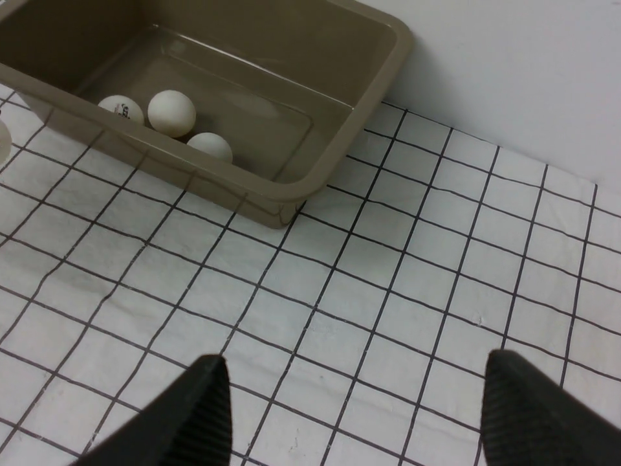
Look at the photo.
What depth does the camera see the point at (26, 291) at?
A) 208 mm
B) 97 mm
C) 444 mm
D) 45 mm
C) 444 mm
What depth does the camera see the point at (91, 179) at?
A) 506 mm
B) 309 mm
A) 506 mm
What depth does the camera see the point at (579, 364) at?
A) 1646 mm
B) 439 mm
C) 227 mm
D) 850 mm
B) 439 mm
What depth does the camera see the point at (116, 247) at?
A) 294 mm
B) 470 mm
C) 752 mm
B) 470 mm
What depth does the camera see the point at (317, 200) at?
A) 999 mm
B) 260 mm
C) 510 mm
C) 510 mm
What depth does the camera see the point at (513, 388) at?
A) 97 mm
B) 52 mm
A) 97 mm
